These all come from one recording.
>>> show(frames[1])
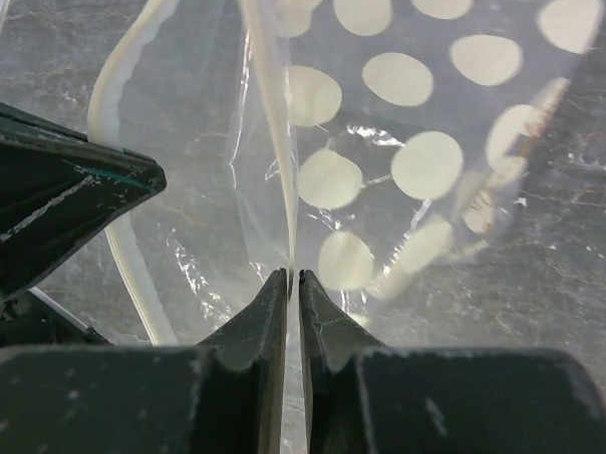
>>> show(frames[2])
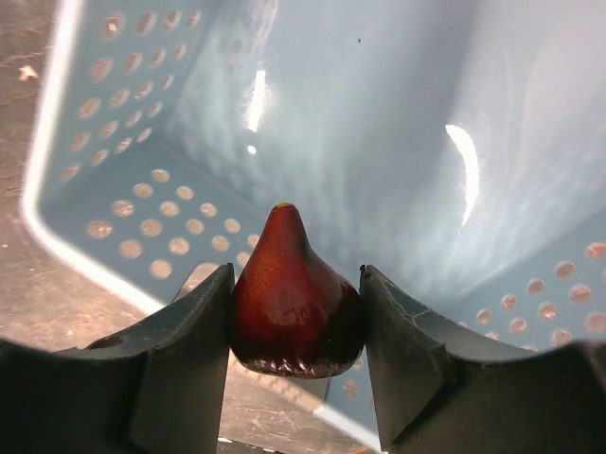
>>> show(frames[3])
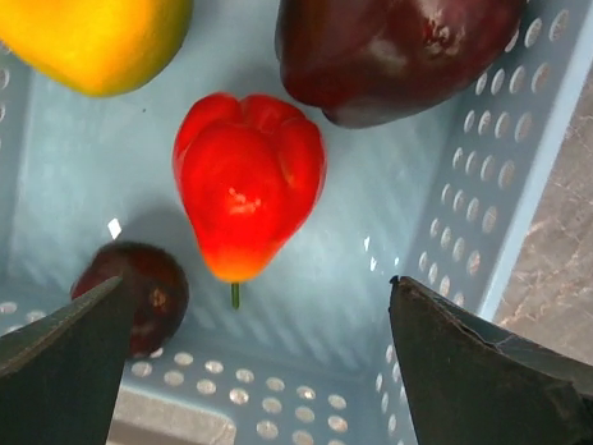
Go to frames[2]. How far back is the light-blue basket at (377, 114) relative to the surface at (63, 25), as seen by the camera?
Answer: Just about 0.076 metres.
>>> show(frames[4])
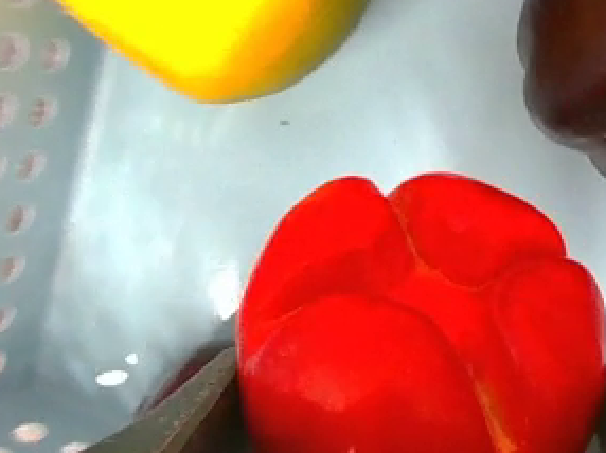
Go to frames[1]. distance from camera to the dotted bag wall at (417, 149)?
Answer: Somewhere near 0.351 metres.
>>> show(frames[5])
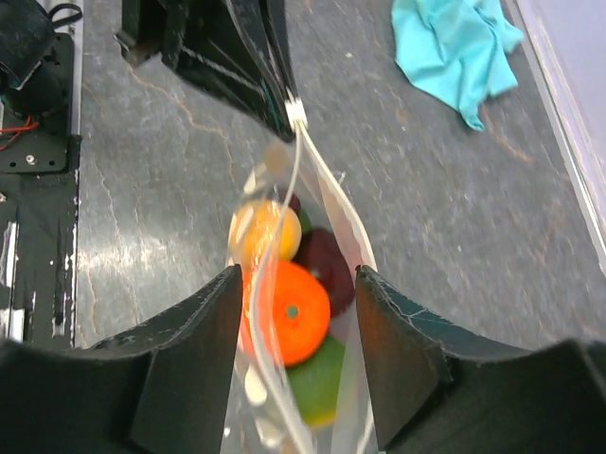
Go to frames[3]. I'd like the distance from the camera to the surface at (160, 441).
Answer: Maybe 0.174 metres.
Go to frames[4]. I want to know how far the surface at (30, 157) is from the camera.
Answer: Depth: 0.234 metres.
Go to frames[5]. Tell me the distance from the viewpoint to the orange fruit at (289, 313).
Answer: Around 0.267 metres.
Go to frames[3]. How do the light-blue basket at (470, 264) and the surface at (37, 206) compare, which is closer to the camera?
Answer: The nearer one is the light-blue basket at (470, 264).
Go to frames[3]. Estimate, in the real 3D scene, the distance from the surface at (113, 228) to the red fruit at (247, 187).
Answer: Estimated: 0.100 metres.
